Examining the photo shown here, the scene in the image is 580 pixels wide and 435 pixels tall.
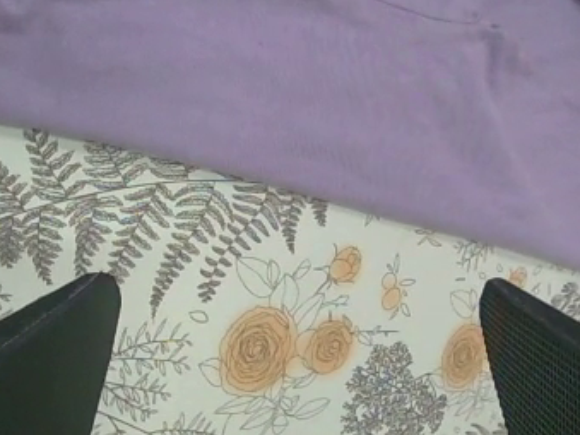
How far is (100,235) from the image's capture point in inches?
9.39

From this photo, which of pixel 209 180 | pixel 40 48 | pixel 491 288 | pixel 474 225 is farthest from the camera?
pixel 474 225

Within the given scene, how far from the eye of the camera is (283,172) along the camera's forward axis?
27.9 centimetres

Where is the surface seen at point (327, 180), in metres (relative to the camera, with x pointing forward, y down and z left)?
(0.294, -0.016, -0.017)

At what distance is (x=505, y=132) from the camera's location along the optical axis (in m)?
0.36

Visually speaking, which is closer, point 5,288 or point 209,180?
point 5,288

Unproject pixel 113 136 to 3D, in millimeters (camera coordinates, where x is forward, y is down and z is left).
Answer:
(232, -28, 61)

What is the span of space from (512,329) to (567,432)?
0.03 meters

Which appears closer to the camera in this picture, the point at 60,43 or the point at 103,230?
the point at 60,43

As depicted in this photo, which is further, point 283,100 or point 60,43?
point 283,100

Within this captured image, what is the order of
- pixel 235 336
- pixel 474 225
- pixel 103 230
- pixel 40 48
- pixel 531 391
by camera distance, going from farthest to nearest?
pixel 474 225 → pixel 235 336 → pixel 103 230 → pixel 40 48 → pixel 531 391

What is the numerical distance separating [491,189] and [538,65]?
0.240 ft

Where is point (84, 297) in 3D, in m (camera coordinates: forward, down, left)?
(0.130, 0.015, 0.039)

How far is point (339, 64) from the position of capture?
285mm

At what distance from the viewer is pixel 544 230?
404 millimetres

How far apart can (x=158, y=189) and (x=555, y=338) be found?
0.17m

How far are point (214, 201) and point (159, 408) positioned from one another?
8.5 cm

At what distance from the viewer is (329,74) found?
28.3cm

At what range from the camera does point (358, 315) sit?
0.32m

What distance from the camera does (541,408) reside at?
110 mm

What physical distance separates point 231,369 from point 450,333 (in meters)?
0.14

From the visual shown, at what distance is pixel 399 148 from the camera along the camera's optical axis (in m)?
0.32

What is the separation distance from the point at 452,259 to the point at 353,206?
0.08 m
